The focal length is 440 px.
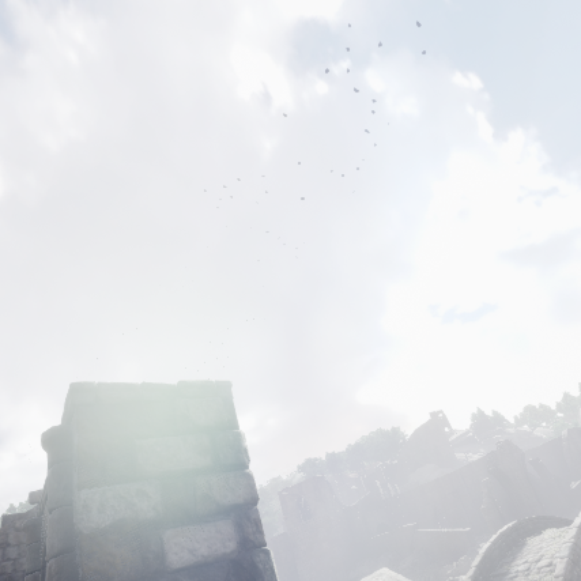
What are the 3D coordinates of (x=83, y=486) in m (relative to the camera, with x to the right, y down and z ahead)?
(-2.77, 2.69, 5.55)

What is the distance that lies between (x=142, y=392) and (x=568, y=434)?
5082cm

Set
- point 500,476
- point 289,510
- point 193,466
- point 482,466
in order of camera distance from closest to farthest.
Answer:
point 193,466
point 500,476
point 482,466
point 289,510

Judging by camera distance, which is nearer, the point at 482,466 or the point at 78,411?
the point at 78,411

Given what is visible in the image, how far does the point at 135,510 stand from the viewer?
5.55 metres

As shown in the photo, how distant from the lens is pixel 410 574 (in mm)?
35732

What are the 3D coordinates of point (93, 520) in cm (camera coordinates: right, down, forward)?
(-253, 300, 524)

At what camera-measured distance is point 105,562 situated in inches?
198

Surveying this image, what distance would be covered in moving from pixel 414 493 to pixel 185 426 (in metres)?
53.2

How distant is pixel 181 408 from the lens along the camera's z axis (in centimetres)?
684

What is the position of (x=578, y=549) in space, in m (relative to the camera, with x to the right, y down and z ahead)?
(8.69, 7.92, 12.02)

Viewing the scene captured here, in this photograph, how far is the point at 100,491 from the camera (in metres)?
5.50

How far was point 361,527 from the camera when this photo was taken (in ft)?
156

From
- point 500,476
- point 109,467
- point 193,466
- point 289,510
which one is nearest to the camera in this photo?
point 109,467

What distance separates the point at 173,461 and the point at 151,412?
2.84ft

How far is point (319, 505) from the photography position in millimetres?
46990

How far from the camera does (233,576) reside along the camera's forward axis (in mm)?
5650

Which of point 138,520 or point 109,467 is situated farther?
point 109,467

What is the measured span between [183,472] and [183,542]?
980 mm

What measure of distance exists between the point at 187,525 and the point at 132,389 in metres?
2.21

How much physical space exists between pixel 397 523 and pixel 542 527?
129ft

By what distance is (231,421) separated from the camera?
23.7 ft

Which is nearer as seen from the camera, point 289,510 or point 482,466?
point 482,466
